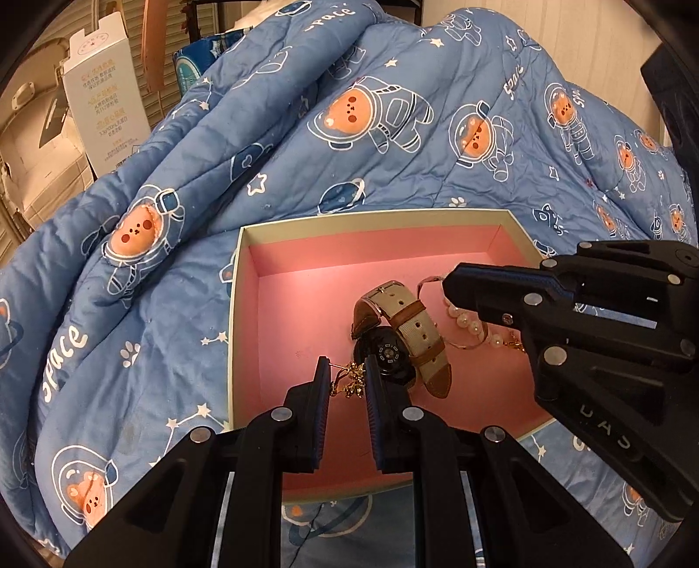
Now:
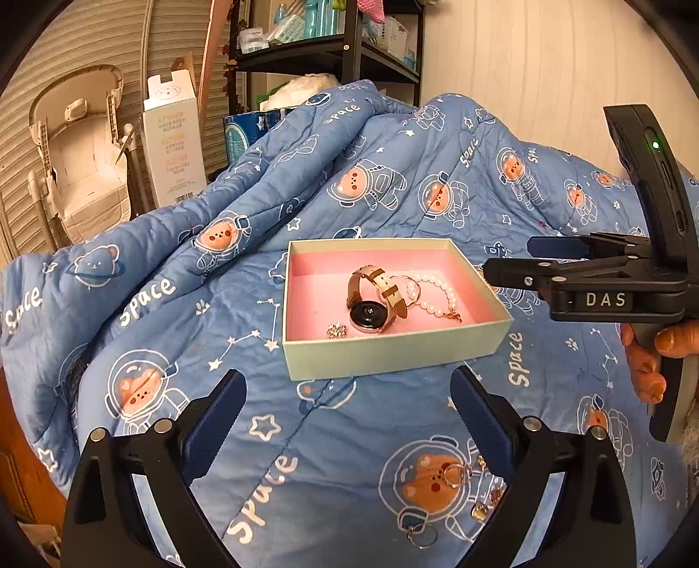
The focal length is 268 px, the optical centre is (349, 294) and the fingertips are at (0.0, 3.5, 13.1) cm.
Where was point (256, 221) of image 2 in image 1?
[191, 194]
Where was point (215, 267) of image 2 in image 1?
[138, 281]
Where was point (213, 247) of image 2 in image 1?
[129, 254]
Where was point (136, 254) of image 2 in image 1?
[30, 300]
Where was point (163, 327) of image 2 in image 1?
[85, 403]
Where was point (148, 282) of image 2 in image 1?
[58, 329]
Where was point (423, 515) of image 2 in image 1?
out of view
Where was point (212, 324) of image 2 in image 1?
[144, 392]
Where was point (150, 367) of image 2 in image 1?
[87, 469]
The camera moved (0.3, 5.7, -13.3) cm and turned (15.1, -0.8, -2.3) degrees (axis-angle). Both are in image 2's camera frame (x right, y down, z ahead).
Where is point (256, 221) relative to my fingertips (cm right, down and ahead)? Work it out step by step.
In image 1: (191, 194)
Lens distortion: too large to triangulate
Depth: about 31.2 cm
Right of the camera: about -11.5 cm
Down from the camera: about -9.0 cm
Offset = (right, down, depth) - fingertips = (-11.5, -9.0, 31.2) - (0.0, 3.5, 13.1) = (-11.5, -12.5, 18.1) cm
Between the fingers? no
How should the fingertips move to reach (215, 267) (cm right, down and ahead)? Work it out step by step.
In image 1: (138, 281)
Lens distortion: significant, but it mostly cancels in the depth
Corrected for the turn = (138, 281) rotated by (-15.1, 0.8, 2.3) degrees = (140, 344)
Disparity in y = 344 - 267 = 77 px
Pixels from centre = 344 - 294 = 50 px
Depth = (focal length * move down - pixels from centre * move ahead) / disparity = (268 * 5.7 - 50 * (-13.3)) / 77 = (1527.6 - (-665)) / 77 = 2192.6 / 77 = 28.5 cm
Right of the camera: about -15.6 cm
Down from the camera: about -3.2 cm
Offset = (right, down, depth) - fingertips = (-15.6, -3.2, 28.5) - (0.0, 3.5, 13.1) = (-15.6, -6.7, 15.4) cm
Between the fingers? no
